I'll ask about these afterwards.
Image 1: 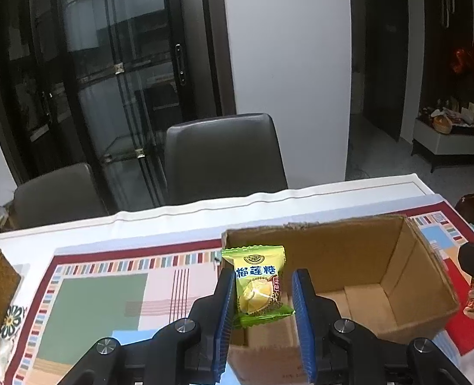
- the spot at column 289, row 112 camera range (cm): 127.7
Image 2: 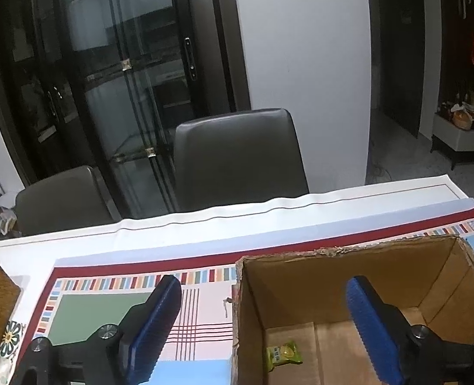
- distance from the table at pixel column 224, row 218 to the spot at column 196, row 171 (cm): 30.9
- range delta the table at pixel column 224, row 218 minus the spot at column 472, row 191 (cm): -90.2
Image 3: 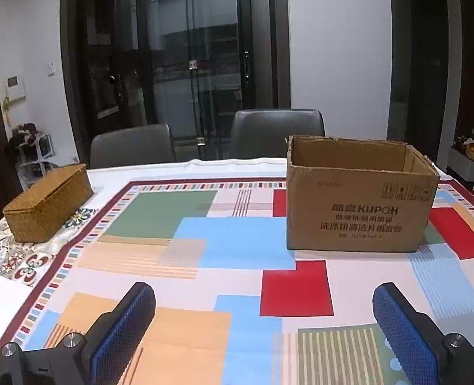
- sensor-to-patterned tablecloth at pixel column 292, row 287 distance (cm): 35.2
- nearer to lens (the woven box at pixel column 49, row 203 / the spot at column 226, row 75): woven box at pixel column 49, row 203
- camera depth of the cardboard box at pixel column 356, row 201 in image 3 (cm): 35.3
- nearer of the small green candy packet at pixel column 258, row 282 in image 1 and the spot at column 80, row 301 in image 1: small green candy packet at pixel column 258, row 282 in image 1
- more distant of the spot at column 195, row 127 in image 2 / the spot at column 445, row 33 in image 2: spot at column 445, row 33 in image 2
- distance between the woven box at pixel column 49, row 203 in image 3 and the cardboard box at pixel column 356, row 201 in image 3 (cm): 65.3
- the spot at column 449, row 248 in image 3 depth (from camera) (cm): 36.1
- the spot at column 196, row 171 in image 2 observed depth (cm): 81.2
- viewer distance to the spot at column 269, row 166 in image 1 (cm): 86.2
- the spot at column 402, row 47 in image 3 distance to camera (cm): 272.0
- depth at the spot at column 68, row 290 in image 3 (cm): 37.1
